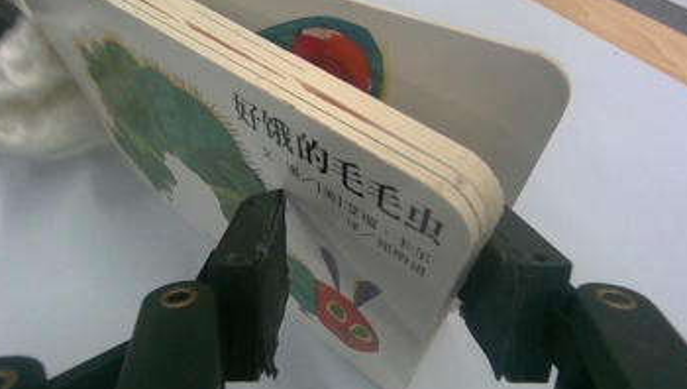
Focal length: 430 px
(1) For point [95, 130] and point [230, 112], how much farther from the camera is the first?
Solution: About 12.9 cm.
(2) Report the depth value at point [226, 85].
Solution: Roughly 8.2 cm.
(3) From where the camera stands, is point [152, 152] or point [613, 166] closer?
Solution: Point [152, 152] is closest.
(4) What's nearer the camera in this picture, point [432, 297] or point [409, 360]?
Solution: Closer: point [432, 297]
